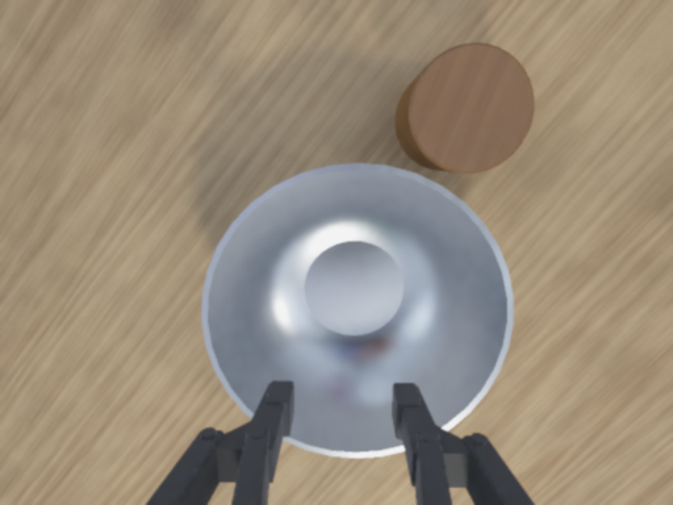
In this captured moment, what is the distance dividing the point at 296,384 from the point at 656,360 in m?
0.233

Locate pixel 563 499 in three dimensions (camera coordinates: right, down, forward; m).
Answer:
(0.160, 0.174, 0.299)

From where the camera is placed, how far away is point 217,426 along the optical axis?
11.41 inches

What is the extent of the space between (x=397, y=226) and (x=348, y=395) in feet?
0.346

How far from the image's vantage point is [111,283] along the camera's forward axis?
0.881 ft

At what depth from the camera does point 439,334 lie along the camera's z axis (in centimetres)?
25.2

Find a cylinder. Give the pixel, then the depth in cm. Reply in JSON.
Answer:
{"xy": [465, 109], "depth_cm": 19.1}

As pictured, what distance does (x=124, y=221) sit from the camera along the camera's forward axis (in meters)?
0.260

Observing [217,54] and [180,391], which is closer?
[217,54]

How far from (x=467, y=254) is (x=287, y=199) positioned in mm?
100

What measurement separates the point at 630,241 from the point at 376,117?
172 millimetres

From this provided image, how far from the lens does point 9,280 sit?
0.269 metres

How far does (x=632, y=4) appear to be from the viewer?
230 millimetres

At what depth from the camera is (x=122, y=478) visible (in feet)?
0.983

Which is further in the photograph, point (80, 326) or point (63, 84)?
point (80, 326)

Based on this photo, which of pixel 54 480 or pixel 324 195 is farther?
pixel 54 480

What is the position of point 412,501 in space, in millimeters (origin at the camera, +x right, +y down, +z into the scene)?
(54, 177, 301)

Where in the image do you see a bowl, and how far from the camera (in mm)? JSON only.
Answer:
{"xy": [358, 304], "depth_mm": 265}

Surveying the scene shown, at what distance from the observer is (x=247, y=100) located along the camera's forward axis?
0.799 feet
